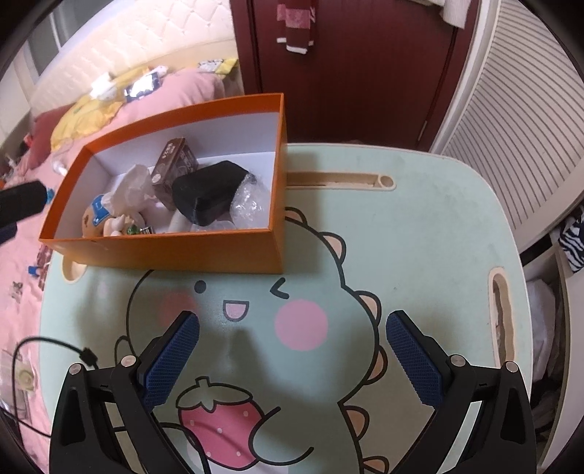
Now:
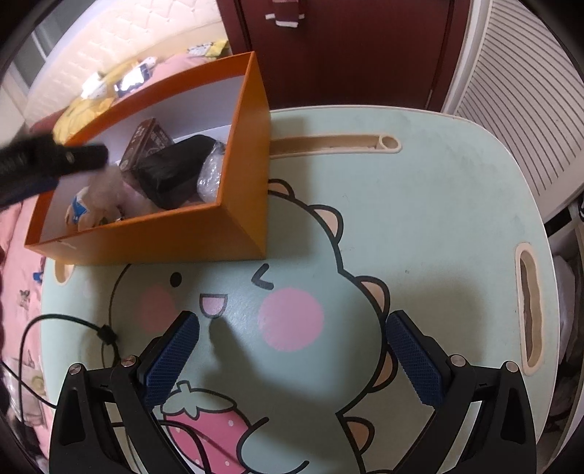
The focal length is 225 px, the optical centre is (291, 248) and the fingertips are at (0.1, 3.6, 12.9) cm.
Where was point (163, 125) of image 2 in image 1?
[190, 145]
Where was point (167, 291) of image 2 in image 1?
[191, 296]
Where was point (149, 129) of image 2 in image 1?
[179, 148]
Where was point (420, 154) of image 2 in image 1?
[411, 193]
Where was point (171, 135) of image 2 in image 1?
[195, 155]
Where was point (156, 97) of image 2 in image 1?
[186, 119]
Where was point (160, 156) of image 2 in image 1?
[195, 177]
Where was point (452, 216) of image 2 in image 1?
[435, 245]
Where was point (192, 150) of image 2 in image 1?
[224, 175]
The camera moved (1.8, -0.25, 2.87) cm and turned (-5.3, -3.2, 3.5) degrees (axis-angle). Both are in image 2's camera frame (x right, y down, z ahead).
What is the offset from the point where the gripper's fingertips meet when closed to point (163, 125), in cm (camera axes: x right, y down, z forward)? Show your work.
Match in image 1: (190, 145)
Lens distortion: too large to triangulate
Depth by eye ≈ 15.4 cm
Right of the camera ≈ -11.4 cm
Down from the camera ≈ -10.9 cm
From the fingertips = (right, down, depth) - fingertips = (-11.4, -10.9, 15.4) - (0.1, 3.6, 12.9) = (-11.5, -14.5, 2.5) cm
If I closed now, would that point be between the fingertips? no
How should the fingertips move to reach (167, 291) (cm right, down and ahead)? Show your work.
Match in image 1: (191, 296)
Lens distortion: too large to triangulate
Depth by eye ≈ 13.0 cm
Right of the camera ≈ -8.1 cm
Down from the camera ≈ 2.8 cm
From the fingertips = (right, down, depth) - fingertips = (-8.1, 2.8, 13.0) - (0.1, 3.6, 12.9) = (-8.2, -0.8, 0.1) cm
If I closed now, would that point be between the fingertips? no
